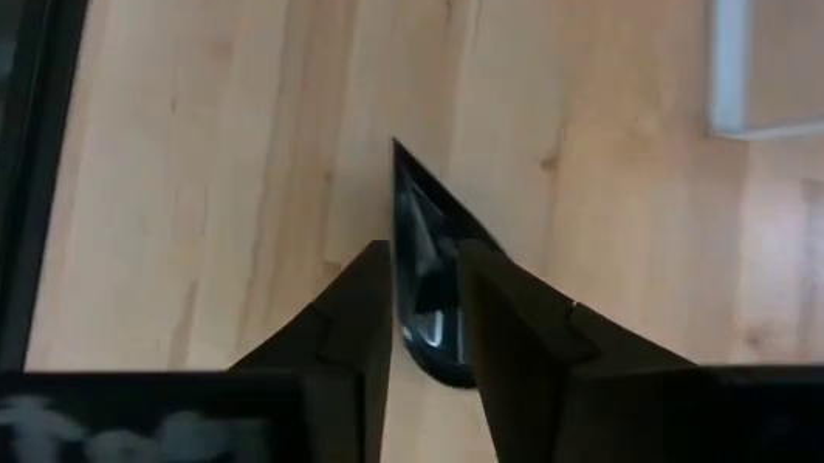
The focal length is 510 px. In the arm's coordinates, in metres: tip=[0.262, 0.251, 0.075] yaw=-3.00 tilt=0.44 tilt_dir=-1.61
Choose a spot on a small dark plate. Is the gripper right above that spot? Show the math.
Small dark plate: at (426, 270)
Where the gripper would land: (402, 247)
Gap right in the image ≈ 0.009 m
Gap up in the image ≈ -0.008 m
Image right, in the arm's axes = (cos(yaw), sin(yaw)) = (cos(-3.00), sin(-3.00)) = (-0.990, -0.141)
Image up, in the arm's axes = (-sin(yaw), cos(yaw)) = (0.141, -0.990)
Move = gap right × image right + gap up × image up = 0.009 × (-0.990, -0.141) + (-0.008) × (0.141, -0.990) = (-0.010, 0.007) m
New position = tip + move = (0.262, 0.251) + (-0.010, 0.007) = (0.252, 0.258) m
Distance to move = √((-0.010)² + 0.007²) = 0.012 m
Lined up (within 0.02 m)? 0.012 < 0.02, so yes
